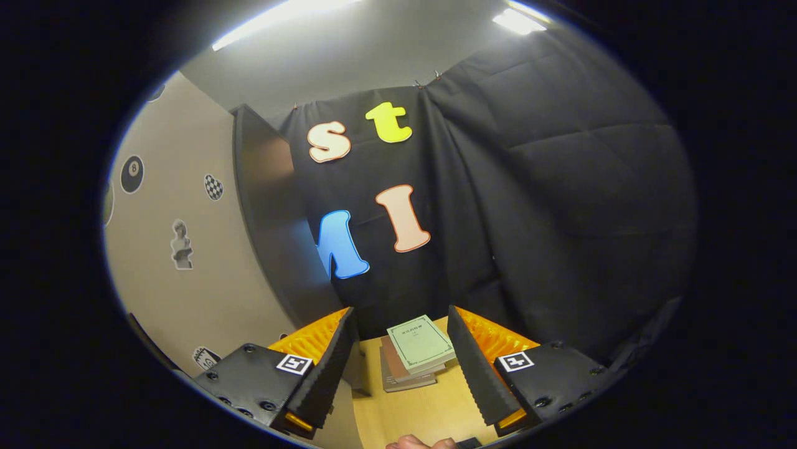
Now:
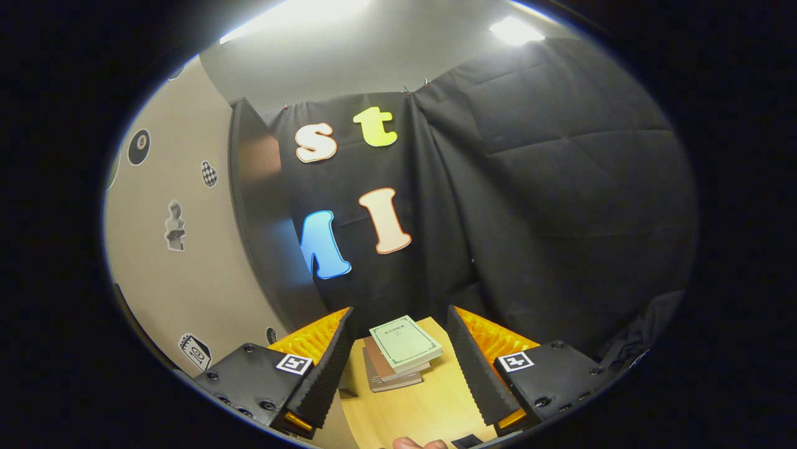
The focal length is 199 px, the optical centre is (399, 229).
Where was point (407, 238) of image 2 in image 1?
[426, 236]
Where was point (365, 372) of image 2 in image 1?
[380, 372]
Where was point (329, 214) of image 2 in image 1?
[345, 214]
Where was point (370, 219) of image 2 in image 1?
[387, 218]
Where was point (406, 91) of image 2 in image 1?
[418, 85]
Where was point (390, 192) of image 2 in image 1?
[407, 189]
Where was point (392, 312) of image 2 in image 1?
[412, 312]
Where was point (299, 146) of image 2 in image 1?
[311, 146]
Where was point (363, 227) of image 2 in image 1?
[381, 226]
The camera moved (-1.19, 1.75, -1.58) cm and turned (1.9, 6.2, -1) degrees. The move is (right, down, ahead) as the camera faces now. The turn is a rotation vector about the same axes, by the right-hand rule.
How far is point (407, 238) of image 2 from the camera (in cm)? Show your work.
Same point in image 1: (426, 236)
Lens distortion: small
With the camera's turn undone = (426, 236) rotated by (-1.9, -6.2, 1) degrees = (404, 243)
Disparity in y = 243 - 238 = 5 px, too small to triangulate
Estimated depth ≈ 84.7 cm
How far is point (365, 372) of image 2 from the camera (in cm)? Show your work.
Same point in image 1: (380, 372)
Lens distortion: too large to triangulate
Estimated depth ≈ 49.3 cm
